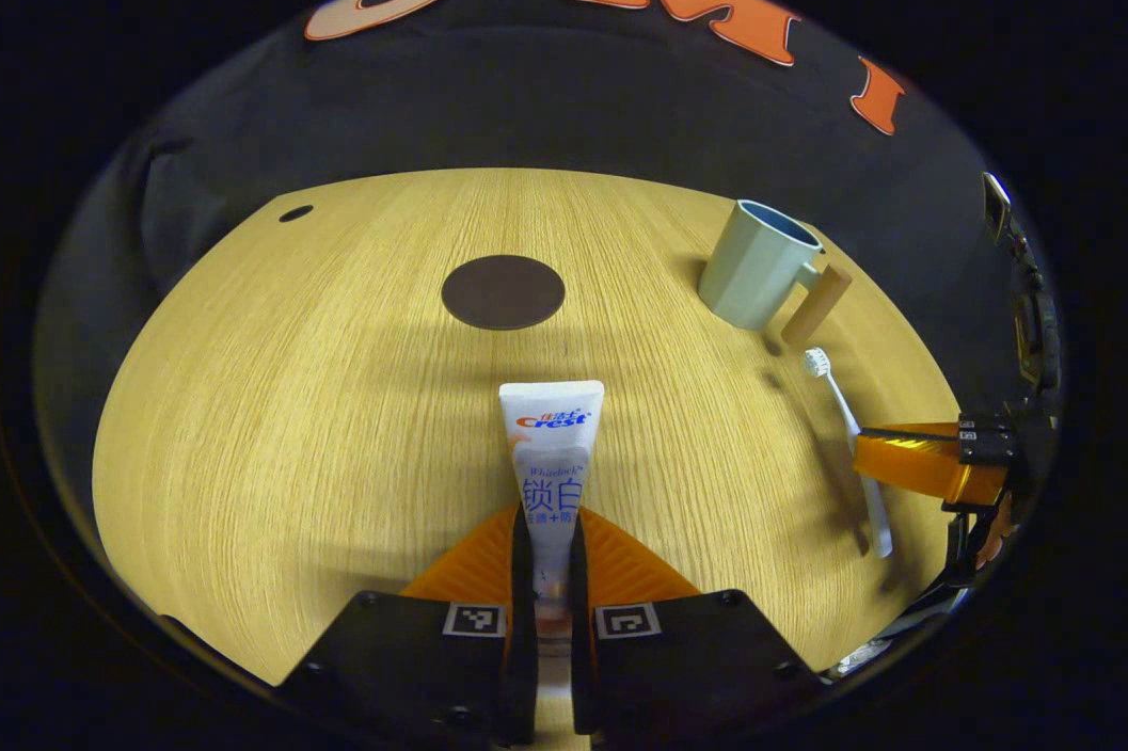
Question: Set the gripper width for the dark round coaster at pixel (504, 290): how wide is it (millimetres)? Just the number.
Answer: 95

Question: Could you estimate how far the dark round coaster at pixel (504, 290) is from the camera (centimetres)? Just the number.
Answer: 25

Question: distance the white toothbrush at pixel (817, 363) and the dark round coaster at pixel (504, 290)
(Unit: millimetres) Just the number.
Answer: 238

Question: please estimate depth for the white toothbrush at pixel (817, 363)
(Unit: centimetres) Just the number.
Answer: 18

